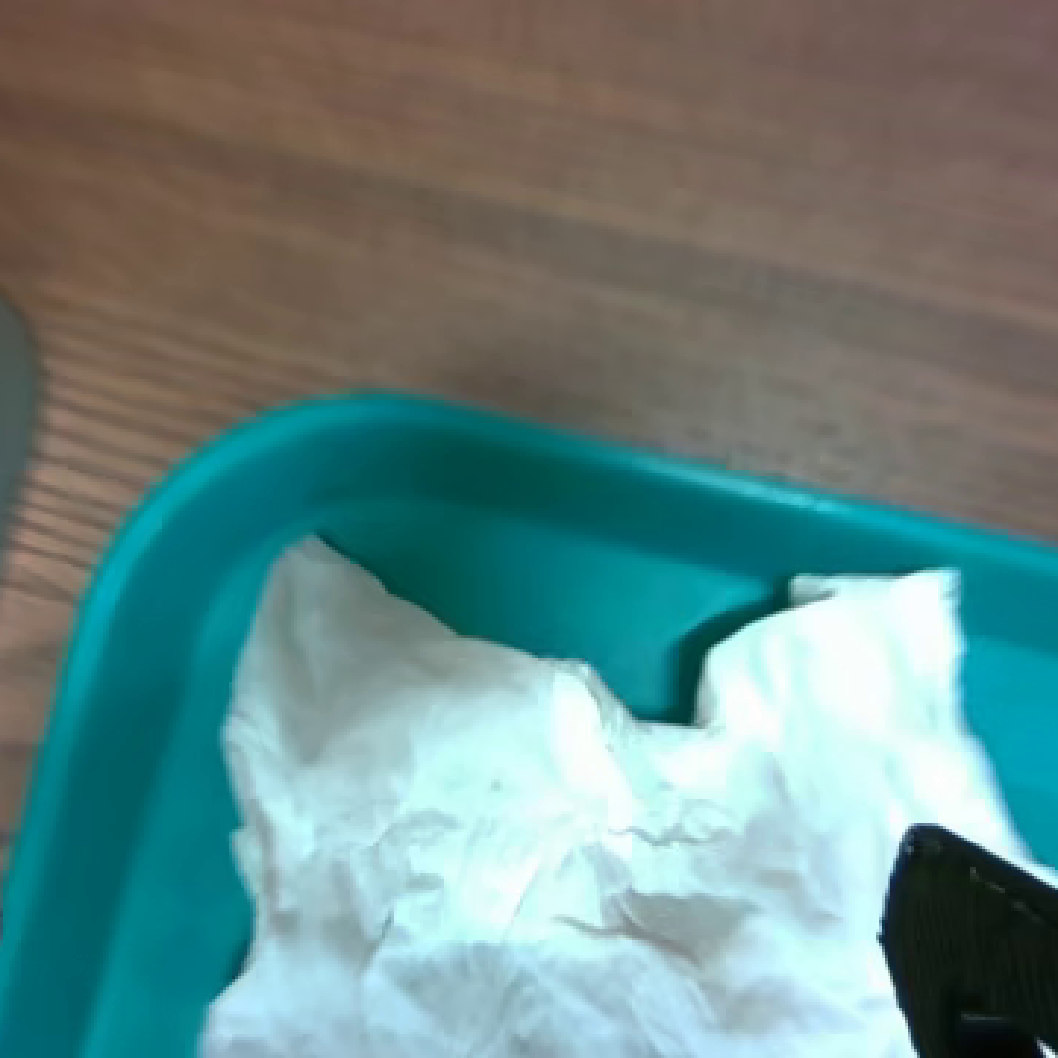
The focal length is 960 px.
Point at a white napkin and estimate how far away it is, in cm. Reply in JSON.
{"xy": [556, 880], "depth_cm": 13.9}
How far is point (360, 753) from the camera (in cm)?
14.7
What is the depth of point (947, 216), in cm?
16.5
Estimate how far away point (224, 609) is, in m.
0.162
